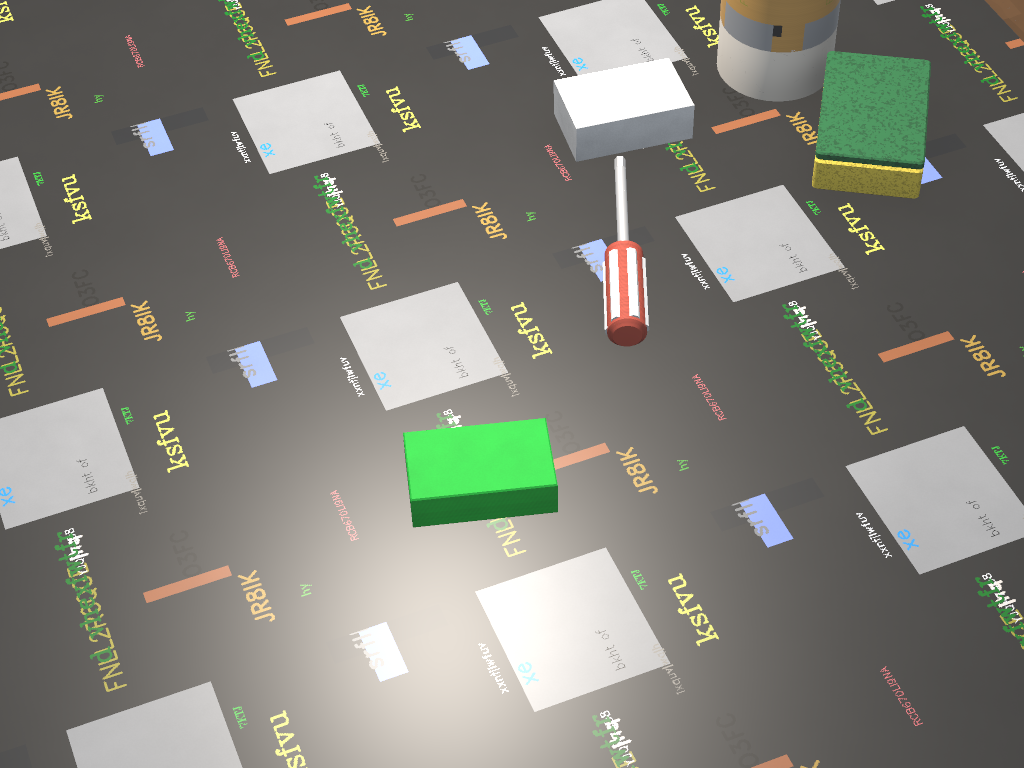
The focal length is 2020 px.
Find which of the box seen at (480,472) and the sponge seen at (872,125) lies farther from the camera.
=> The sponge.
How long would a straight line from the screwdriver seen at (624,276) to the sponge seen at (872,125) be? [meters]
=> Around 0.2 meters.
please estimate depth for the block seen at (623,109)
[meters]
=> Around 1.3 meters.
distance from camera to the screwdriver seen at (624,276)? [meters]
=> Around 1.2 meters.
is the sponge seen at (872,125) thinner than 0.04 meters across
(Y/N)
=> N.
Would a 0.03 meters slot accommodate the box seen at (480,472) widthwise? (Y/N)
=> N.
